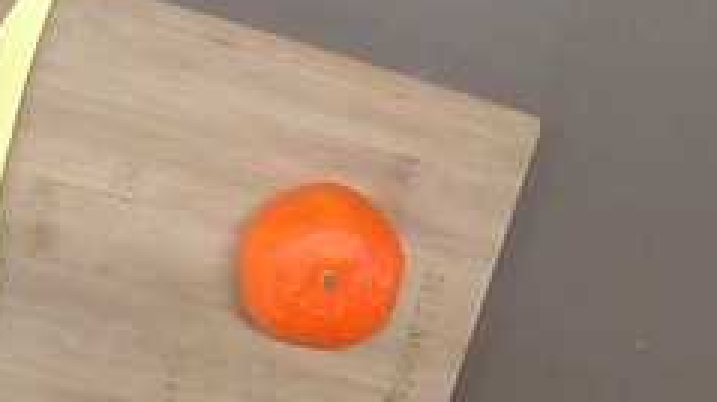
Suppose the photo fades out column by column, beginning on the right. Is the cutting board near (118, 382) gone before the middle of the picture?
no
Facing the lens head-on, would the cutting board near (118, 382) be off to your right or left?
right
